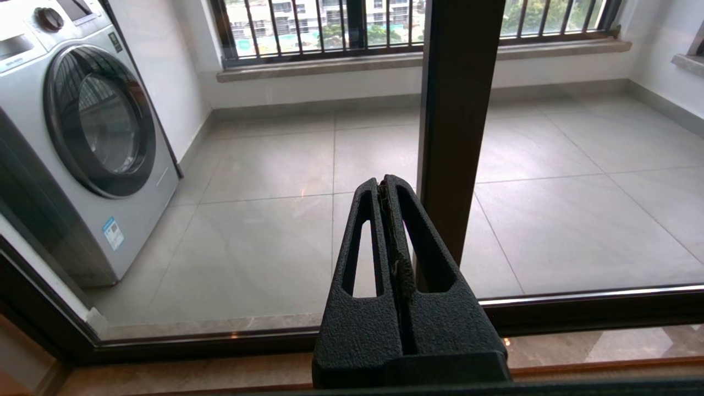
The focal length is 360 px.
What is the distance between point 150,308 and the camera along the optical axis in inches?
46.28

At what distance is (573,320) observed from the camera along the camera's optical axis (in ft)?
3.367

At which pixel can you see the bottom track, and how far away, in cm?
(578, 313), 101.1 cm

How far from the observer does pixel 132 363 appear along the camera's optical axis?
1006mm

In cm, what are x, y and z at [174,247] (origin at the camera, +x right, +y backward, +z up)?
(-70.4, -137.6, -18.3)

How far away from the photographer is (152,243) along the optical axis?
139.9 centimetres

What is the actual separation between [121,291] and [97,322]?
166mm

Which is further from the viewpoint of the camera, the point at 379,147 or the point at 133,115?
the point at 379,147

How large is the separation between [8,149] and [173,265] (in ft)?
1.966

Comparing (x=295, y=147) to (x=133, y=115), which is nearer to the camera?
(x=133, y=115)

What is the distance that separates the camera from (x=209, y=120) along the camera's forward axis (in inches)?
81.91

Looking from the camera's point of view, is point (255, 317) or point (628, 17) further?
point (628, 17)

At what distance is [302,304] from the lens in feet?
3.809

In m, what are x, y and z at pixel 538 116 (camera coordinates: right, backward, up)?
(1.032, -1.967, 0.473)

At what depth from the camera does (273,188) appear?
1618 millimetres

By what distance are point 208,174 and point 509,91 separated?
5.844 ft

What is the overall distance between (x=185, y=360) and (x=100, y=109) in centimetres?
84.2

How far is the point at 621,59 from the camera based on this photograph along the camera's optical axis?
2.086 m
